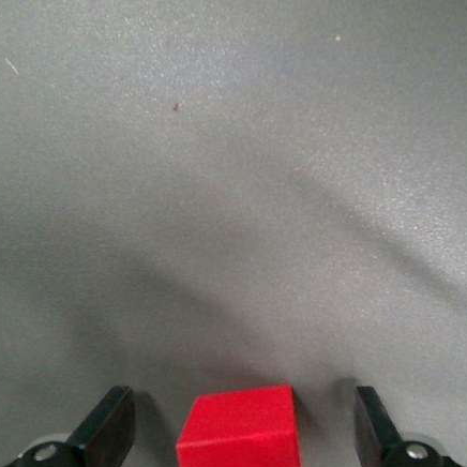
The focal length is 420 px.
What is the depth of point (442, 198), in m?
0.15
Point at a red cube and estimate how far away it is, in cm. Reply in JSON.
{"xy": [239, 451], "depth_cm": 11.8}
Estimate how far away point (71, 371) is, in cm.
15.2
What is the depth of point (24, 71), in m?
0.15
